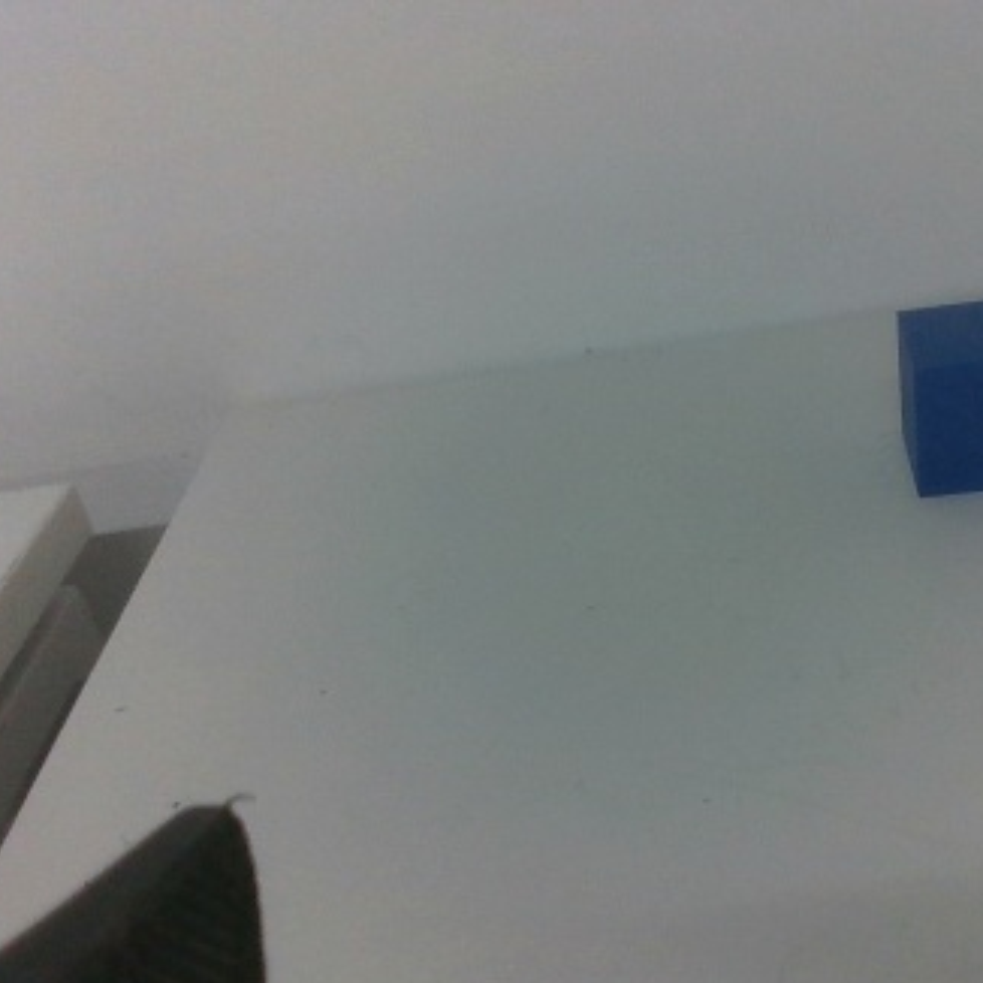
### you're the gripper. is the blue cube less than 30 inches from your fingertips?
yes

